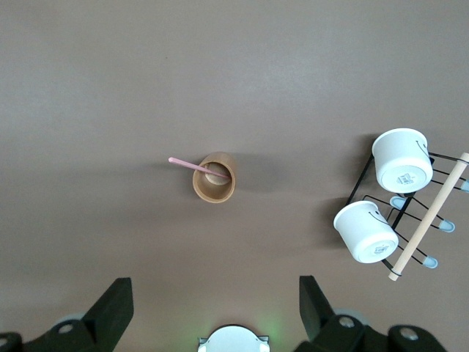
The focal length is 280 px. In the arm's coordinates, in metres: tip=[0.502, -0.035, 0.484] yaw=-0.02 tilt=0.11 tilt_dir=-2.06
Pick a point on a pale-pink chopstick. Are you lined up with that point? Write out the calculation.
Pale-pink chopstick: at (173, 160)
Where the gripper would land: (239, 158)
Error right in the picture ≈ -0.102 m
Error up in the picture ≈ 0.023 m
Picture right, in the arm's axes = (cos(yaw), sin(yaw)) = (cos(-0.02), sin(-0.02)) = (1.000, -0.020)
Picture up, in the arm's axes = (-sin(yaw), cos(yaw)) = (0.020, 1.000)
Move = error right × picture right + error up × picture up = -0.102 × (1.000, -0.020) + 0.023 × (0.020, 1.000) = (-0.102, 0.025) m
Target = tip + move = (0.502, -0.035) + (-0.102, 0.025) = (0.400, -0.010) m
Length of the move = √((-0.102)² + 0.025²) = 0.105 m
Lined up (within 0.02 m)? 0.105 ≥ 0.02, so no
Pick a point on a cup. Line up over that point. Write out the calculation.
Cup: at (214, 188)
Where the gripper would land: (239, 158)
Error right in the picture ≈ -0.051 m
Error up in the picture ≈ -0.053 m
Picture right, in the arm's axes = (cos(yaw), sin(yaw)) = (cos(-0.02), sin(-0.02)) = (1.000, -0.020)
Picture up, in the arm's axes = (-sin(yaw), cos(yaw)) = (0.020, 1.000)
Move = error right × picture right + error up × picture up = -0.051 × (1.000, -0.020) + (-0.053) × (0.020, 1.000) = (-0.052, -0.052) m
Target = tip + move = (0.502, -0.035) + (-0.052, -0.052) = (0.450, -0.087) m
Length of the move = √((-0.052)² + (-0.052)²) = 0.074 m
Lined up already (within 0.02 m)? 0.074 ≥ 0.02, so no
